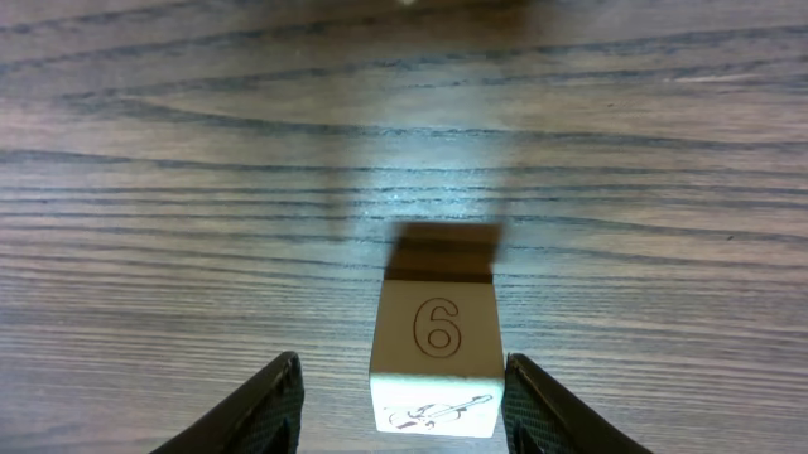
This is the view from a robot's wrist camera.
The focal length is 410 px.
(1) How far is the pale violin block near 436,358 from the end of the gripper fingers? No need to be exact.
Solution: roughly 1 centimetre
